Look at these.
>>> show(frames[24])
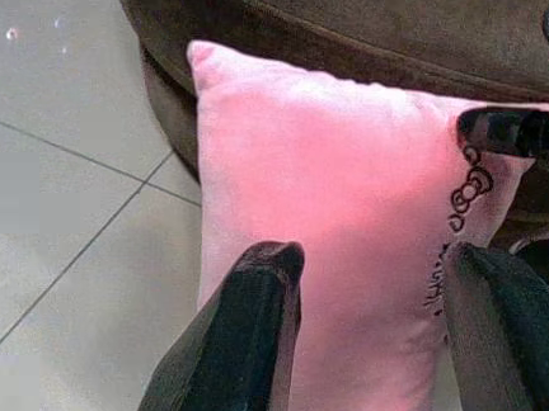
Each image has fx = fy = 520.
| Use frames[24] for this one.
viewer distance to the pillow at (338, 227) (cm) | 37.2 |
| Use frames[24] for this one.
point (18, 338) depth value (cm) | 59.9 |
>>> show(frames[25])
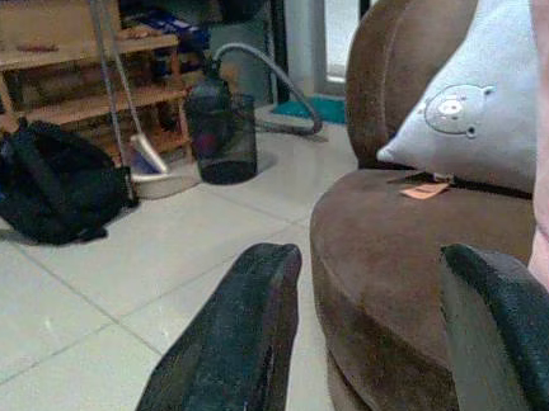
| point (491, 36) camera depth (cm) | 63.3 |
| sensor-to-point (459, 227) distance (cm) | 54.3 |
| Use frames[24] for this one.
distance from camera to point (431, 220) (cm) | 36.3 |
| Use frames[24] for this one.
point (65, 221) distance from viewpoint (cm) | 70.5 |
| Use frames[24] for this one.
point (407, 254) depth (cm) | 37.1 |
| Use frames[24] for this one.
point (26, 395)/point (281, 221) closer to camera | point (281, 221) |
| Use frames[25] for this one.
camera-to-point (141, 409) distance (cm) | 6.6 |
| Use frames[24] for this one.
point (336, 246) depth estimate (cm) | 37.5 |
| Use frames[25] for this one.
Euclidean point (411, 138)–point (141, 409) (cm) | 62.4 |
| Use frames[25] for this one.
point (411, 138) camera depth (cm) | 65.0 |
